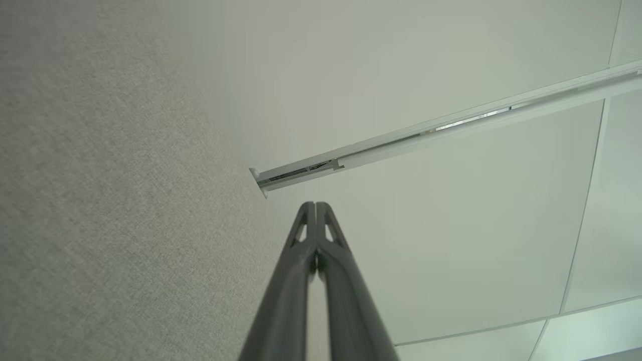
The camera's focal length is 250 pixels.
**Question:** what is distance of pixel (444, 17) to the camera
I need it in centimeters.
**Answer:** 57.4 centimeters

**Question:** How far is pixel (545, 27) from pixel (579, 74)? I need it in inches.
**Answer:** 7.2 inches

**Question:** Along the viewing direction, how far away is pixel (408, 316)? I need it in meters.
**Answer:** 1.127 meters

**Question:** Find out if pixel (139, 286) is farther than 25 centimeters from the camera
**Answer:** no

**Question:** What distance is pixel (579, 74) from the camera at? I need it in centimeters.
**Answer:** 64.0 centimeters

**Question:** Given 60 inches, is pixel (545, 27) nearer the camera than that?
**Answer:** yes

